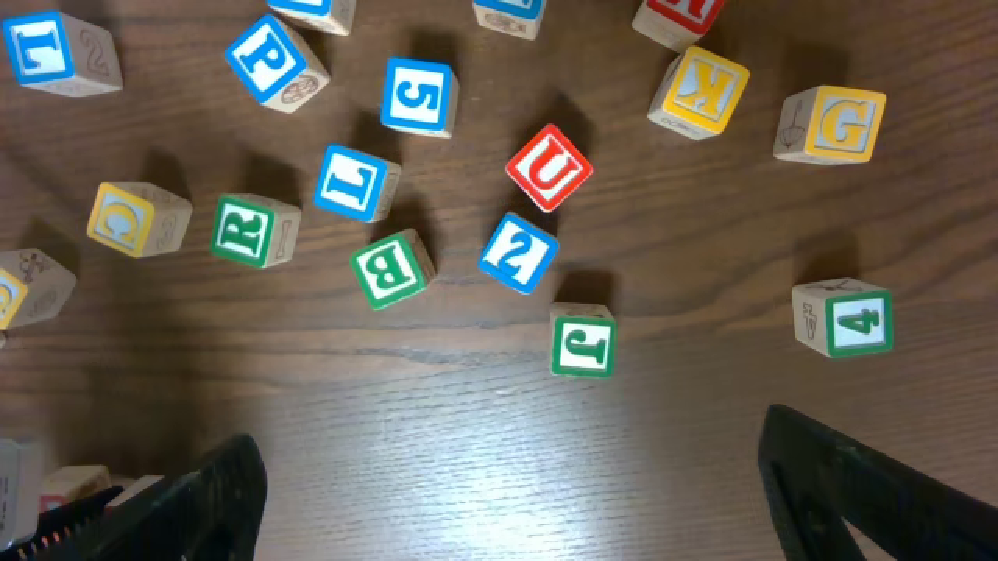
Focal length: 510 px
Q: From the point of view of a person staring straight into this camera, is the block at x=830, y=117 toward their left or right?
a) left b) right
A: a)
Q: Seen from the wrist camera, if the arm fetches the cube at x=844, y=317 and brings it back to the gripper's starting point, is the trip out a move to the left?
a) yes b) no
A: b)
